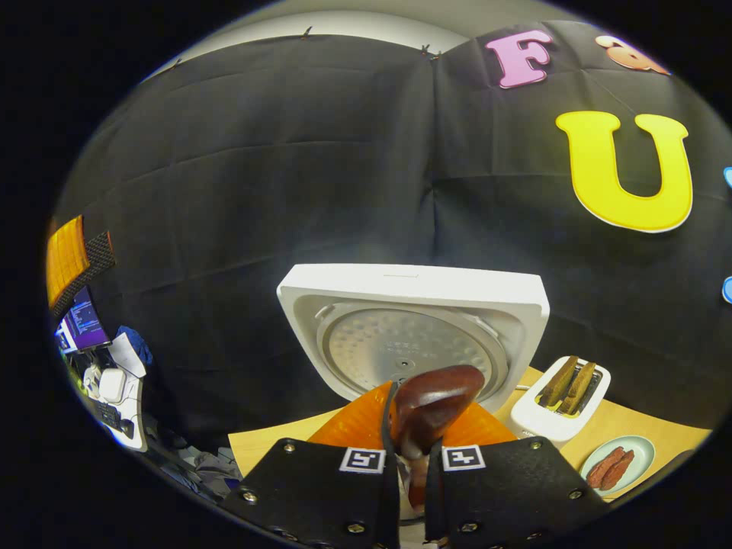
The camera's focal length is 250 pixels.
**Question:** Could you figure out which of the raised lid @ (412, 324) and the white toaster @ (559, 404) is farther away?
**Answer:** the white toaster

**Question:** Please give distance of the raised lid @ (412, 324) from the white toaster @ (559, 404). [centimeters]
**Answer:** 27.8 cm

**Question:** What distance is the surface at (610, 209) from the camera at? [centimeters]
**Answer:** 25.7 cm

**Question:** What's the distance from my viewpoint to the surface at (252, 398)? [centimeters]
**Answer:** 75.4 cm

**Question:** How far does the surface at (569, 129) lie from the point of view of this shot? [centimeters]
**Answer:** 27.7 cm

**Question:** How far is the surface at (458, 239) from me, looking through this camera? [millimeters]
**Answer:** 646 mm

